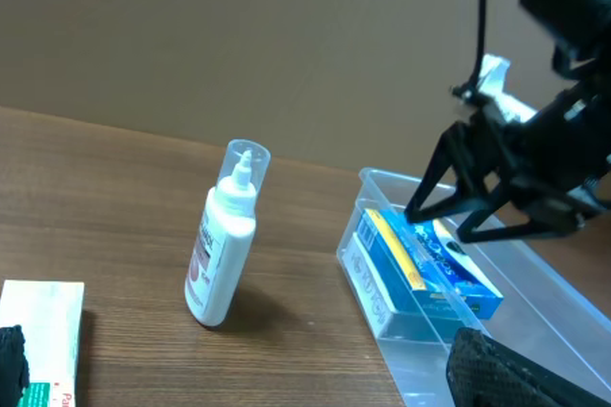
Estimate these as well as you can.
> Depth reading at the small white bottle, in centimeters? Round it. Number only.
29
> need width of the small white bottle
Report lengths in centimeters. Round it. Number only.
4
